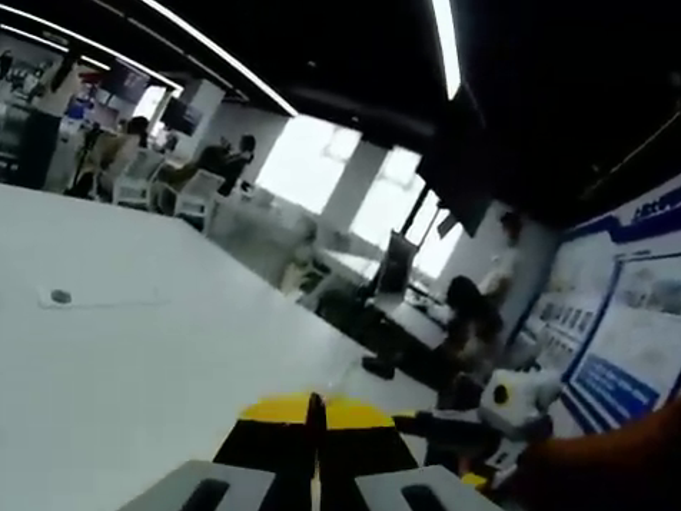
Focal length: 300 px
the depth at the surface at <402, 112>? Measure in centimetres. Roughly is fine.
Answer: 371 centimetres
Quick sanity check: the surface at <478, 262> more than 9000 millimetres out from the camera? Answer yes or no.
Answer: no
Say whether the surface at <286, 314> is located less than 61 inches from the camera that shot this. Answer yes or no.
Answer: yes
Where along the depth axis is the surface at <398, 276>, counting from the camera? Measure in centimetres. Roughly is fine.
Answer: 109 centimetres
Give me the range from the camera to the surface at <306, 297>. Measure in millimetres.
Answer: 2266 millimetres
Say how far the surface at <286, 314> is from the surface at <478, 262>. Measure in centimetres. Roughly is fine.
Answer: 381 centimetres
